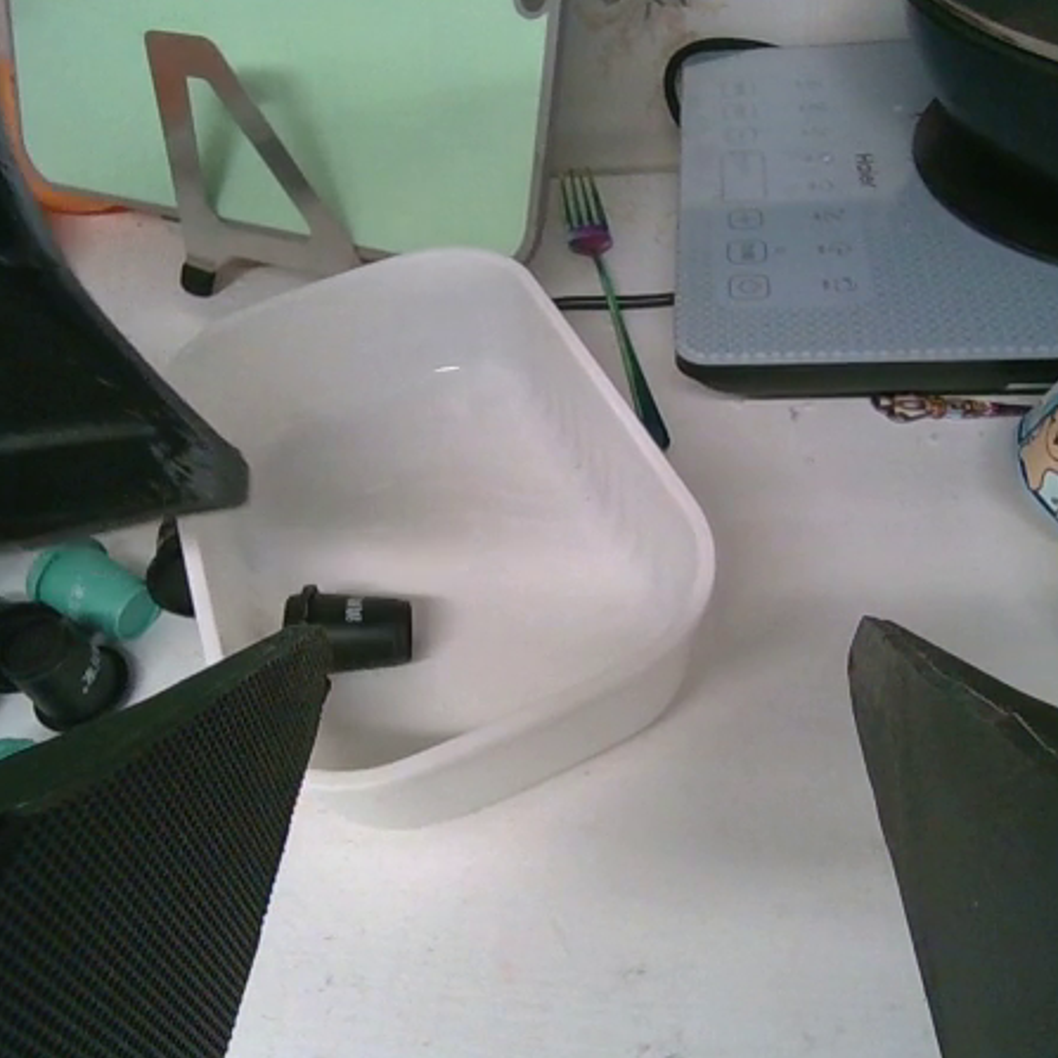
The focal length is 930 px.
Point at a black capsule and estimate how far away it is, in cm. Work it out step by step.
Location: (351, 626)
Endpoints: (344, 671), (353, 594)
Apparent span = sqrt((353 - 344)**2 + (671 - 594)**2) = 78 px
Real span ~ 2.8 cm
Depth = focal length * real span / apparent span = 930 * 2.8 / 78 = 33.4 cm
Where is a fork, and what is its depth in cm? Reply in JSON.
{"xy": [607, 297], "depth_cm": 47.8}
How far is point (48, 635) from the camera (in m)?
0.329
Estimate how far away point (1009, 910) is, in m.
0.094
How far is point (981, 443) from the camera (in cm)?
39.6
